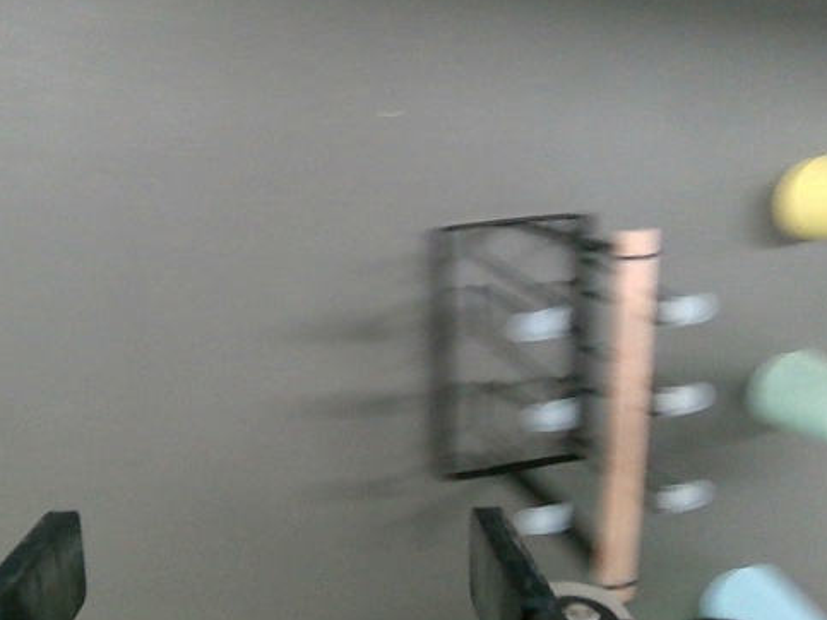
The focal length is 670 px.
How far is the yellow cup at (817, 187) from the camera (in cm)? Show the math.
Actual size ≈ 7.1 cm
Edges: (817, 158), (817, 238)
Size in the image = 238 − 158 = 80 px
Depth = focal length × actual size ÷ size in the image = 670 × 7.1 ÷ 80 = 59.5 cm
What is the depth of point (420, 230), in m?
0.549
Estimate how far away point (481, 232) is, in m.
0.557
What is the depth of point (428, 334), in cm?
56.8
